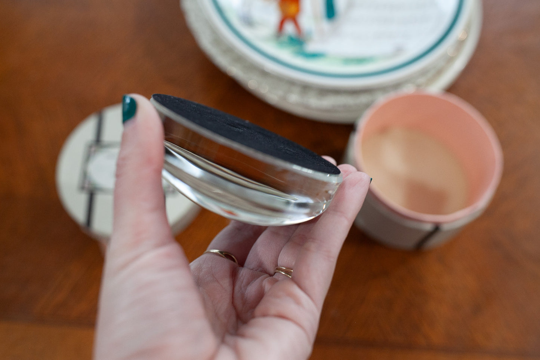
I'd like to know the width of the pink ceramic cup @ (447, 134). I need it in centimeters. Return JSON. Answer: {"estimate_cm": 10.1}
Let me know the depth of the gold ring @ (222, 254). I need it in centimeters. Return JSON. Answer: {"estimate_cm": 26.0}
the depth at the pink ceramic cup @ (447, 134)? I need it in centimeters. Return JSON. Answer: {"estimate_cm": 33.9}
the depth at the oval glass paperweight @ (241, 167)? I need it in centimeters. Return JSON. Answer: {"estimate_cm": 18.8}
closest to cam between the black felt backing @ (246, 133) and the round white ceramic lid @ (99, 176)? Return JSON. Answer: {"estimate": "black felt backing"}
